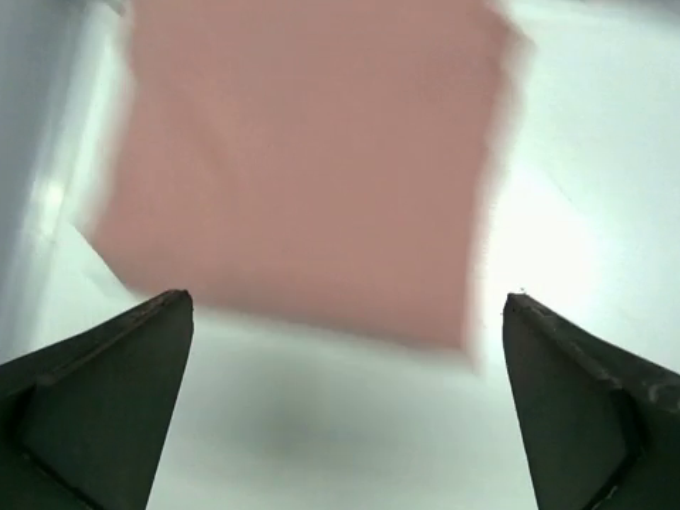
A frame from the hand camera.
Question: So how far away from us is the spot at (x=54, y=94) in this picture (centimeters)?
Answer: approximately 39.3 centimeters

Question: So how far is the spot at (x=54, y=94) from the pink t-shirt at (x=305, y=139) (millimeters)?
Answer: approximately 187 millimeters

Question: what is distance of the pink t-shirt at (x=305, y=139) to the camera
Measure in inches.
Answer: approximately 13.8 inches

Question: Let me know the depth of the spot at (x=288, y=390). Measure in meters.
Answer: approximately 0.351 meters

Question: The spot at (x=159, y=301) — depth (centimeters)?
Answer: approximately 13.6 centimeters

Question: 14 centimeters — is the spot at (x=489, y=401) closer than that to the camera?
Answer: nope

